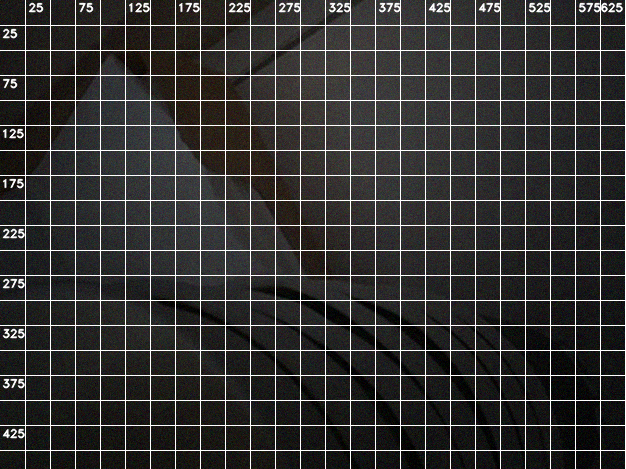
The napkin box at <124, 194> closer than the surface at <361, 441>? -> no
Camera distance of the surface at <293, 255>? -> Looks like 30.7 cm.
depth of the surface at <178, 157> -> I'd say 31.5 cm.
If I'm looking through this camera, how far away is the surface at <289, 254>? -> Its depth is about 30.7 cm.
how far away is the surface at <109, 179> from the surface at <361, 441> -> Just about 24.9 cm.
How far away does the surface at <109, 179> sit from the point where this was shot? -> Looks like 33.3 cm.
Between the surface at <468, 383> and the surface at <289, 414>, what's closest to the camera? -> That would be the surface at <289, 414>.
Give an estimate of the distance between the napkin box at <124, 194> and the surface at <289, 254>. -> 7.4 cm or so.
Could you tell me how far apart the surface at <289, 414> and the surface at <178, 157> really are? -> It's about 23.0 cm.
